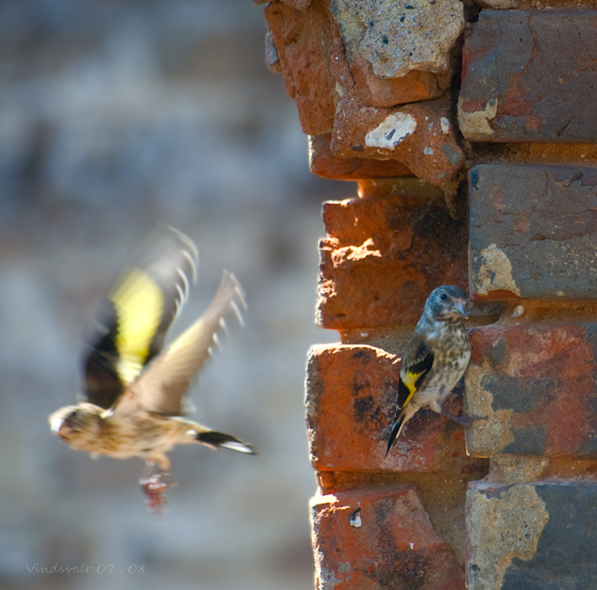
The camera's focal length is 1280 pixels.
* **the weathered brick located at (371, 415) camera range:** 72.6 cm
